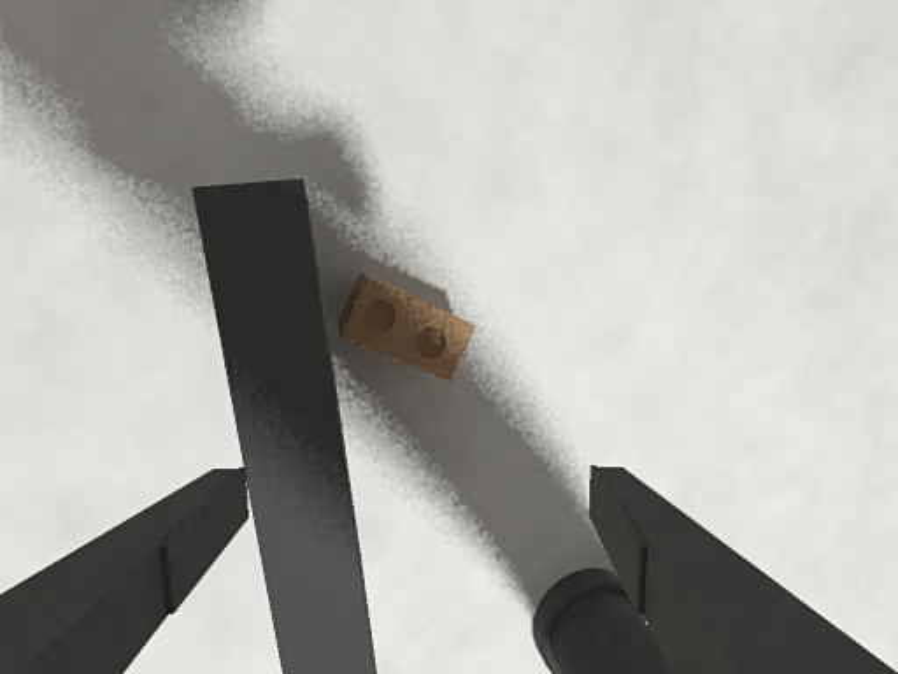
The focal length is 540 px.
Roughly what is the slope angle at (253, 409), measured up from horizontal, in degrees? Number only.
0
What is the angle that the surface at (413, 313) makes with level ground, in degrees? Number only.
0
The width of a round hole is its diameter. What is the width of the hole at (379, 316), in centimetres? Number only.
1.8
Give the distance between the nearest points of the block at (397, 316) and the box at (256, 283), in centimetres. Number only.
0.6
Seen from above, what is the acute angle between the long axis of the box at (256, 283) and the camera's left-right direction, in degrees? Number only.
84
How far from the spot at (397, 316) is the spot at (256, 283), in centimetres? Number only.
10.3
